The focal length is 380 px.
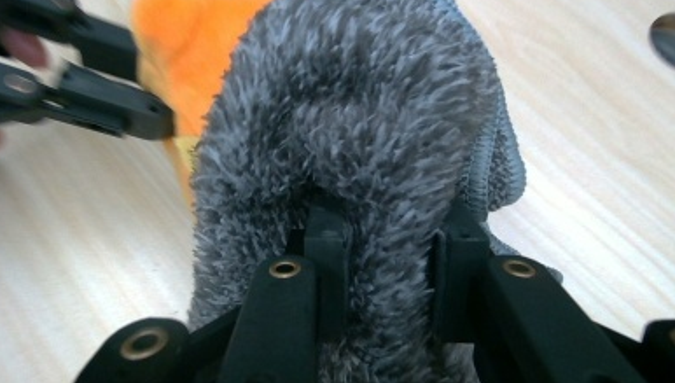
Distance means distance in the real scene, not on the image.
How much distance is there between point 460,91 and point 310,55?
3.2 cm

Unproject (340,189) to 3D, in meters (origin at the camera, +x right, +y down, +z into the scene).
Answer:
(0.001, 0.000, 0.083)

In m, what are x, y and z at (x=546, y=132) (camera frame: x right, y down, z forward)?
(0.130, -0.037, 0.231)

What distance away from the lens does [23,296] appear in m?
0.201

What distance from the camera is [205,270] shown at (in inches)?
3.85

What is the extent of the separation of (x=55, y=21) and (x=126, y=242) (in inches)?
4.58

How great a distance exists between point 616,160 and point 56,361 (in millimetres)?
329

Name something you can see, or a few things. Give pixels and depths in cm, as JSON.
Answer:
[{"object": "grey cloth", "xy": [354, 105], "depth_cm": 8.0}]

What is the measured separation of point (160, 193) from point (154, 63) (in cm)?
9.0

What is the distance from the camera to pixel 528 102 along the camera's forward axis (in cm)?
23.6

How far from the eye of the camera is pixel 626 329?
19.9cm

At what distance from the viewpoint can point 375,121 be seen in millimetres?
79

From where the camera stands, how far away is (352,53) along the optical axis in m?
0.078

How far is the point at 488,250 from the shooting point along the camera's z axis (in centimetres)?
7.6

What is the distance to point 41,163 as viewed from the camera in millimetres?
222

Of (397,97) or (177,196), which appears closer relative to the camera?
(397,97)

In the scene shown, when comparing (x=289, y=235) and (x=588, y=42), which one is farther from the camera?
(x=588, y=42)

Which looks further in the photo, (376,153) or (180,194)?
(180,194)
